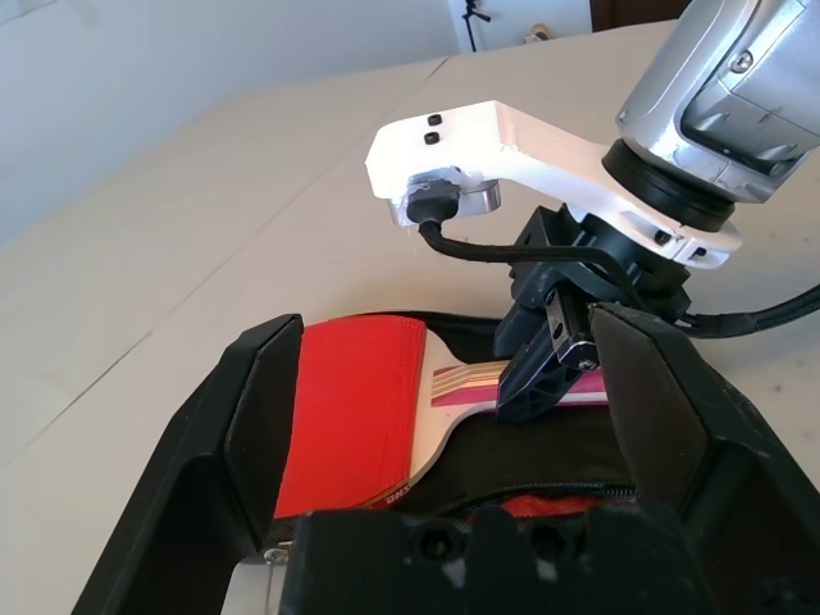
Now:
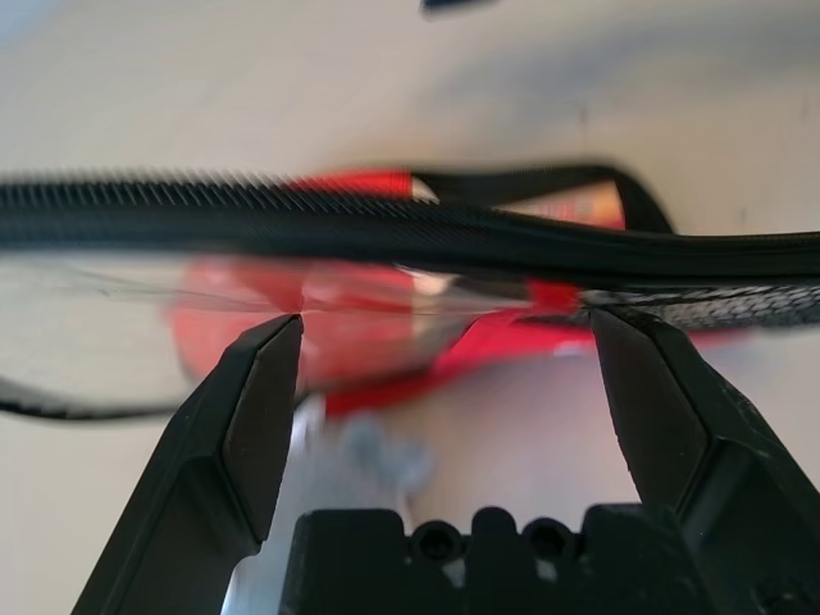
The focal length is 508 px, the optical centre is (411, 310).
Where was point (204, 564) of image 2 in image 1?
on the gripper
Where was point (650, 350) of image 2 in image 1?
on the gripper
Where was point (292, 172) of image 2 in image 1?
[324, 291]
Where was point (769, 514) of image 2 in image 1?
on the gripper
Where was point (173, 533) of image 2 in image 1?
on the gripper
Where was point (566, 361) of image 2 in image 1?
hidden
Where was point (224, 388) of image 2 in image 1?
on the gripper
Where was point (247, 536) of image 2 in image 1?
on the gripper
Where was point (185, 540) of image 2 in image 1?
on the gripper
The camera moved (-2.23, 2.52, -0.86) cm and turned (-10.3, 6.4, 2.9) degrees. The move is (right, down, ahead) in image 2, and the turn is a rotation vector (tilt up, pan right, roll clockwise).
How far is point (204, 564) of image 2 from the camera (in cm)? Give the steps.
In image 1: it moves with the camera, so can't triangulate
Depth by eye ≈ 7.8 cm
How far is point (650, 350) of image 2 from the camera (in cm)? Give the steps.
In image 1: it moves with the camera, so can't triangulate
Depth by eye ≈ 9.1 cm
